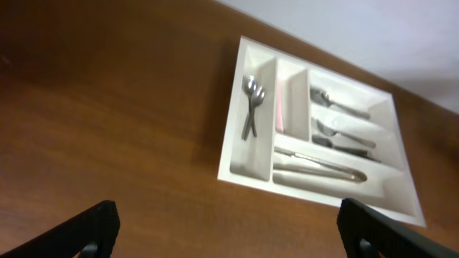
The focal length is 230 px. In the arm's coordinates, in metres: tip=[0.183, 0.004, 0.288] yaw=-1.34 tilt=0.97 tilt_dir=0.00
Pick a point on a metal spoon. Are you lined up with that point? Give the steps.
Metal spoon: pixel (257, 97)
Spot straight below the gripper: (164, 237)
Offset right in the picture: about 0.158 m
Offset up in the picture: about 0.281 m
Picture right, in the arm's axes = (cos(yaw), sin(yaw)) = (cos(-1.34), sin(-1.34)) = (0.229, -0.973)
Picture up, in the arm's axes = (-sin(yaw), cos(yaw)) = (0.973, 0.229)
Move = offset right * picture right + offset up * picture up = 0.158 * (0.229, -0.973) + 0.281 * (0.973, 0.229) = (0.310, -0.089) m
Goal = tip + move = (0.183, 0.004) + (0.310, -0.089) = (0.493, -0.085) m
Distance to move = sqrt(0.310^2 + (-0.089)^2) = 0.323 m
Lined up (within 0.02 m)? 0.323 >= 0.02, so no
